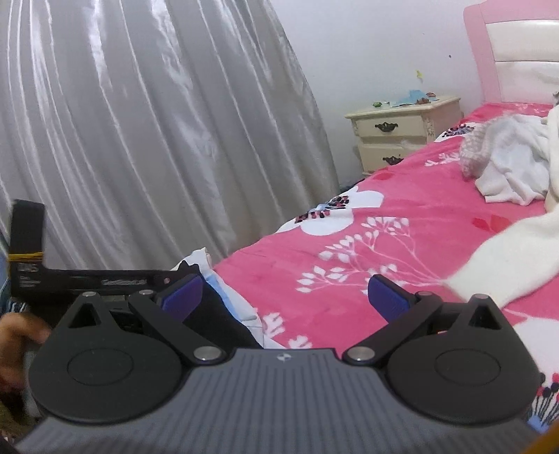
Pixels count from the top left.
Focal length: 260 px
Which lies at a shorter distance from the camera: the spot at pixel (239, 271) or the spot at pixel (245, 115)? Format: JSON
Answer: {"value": "spot at pixel (239, 271)"}
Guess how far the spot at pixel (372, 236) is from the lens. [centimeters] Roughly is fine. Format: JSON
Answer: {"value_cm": 41}
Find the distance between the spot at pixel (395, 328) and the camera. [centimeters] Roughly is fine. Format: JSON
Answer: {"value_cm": 6}
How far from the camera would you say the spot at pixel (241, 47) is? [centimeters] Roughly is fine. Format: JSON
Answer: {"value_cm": 111}
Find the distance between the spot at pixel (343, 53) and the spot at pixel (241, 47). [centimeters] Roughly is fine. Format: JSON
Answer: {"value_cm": 60}
